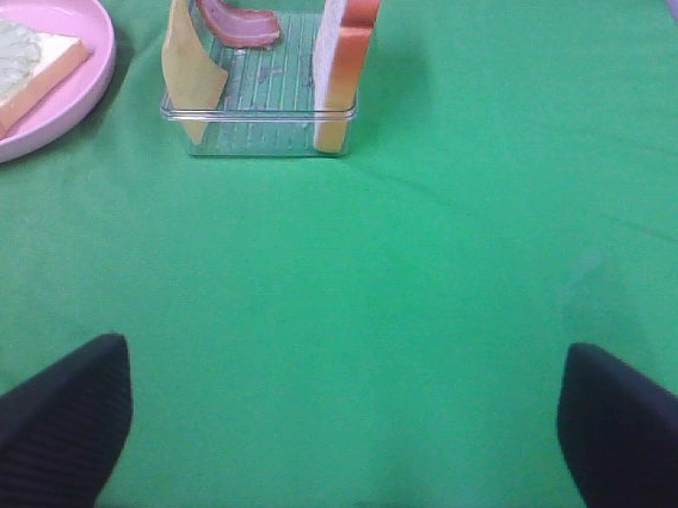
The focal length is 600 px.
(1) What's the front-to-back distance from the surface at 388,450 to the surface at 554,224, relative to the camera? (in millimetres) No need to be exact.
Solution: about 73 mm
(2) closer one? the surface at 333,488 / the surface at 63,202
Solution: the surface at 333,488
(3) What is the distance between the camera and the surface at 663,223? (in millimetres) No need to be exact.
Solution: about 393 mm
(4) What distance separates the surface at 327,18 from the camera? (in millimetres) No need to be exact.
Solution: about 405 mm
